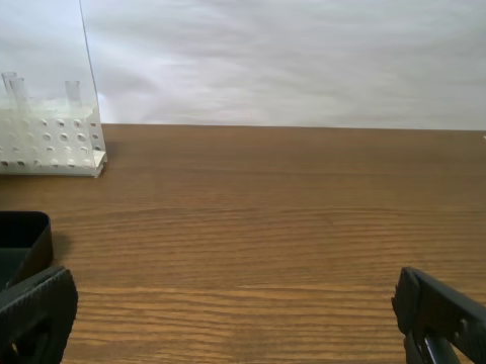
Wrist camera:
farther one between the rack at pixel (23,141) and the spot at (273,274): the rack at pixel (23,141)
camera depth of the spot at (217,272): 32 centimetres
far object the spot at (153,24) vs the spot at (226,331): the spot at (153,24)
